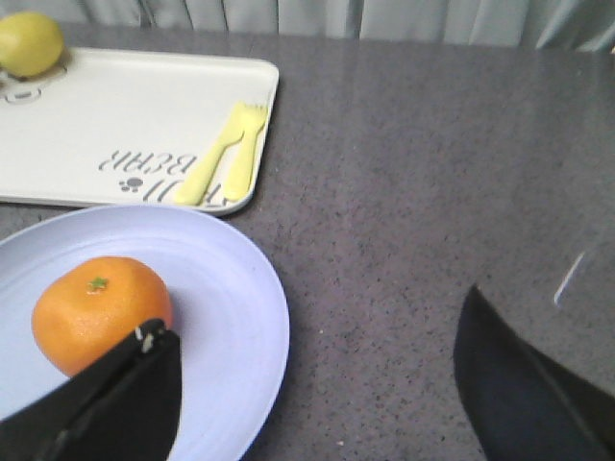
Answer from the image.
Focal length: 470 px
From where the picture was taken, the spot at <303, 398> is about 28.7 cm away.
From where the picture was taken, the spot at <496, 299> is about 34.2 cm away.
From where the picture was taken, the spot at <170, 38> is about 62.6 cm away.
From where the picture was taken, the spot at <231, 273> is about 33.6 cm away.
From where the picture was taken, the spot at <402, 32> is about 63.9 cm away.
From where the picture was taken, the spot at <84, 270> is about 27.9 cm away.
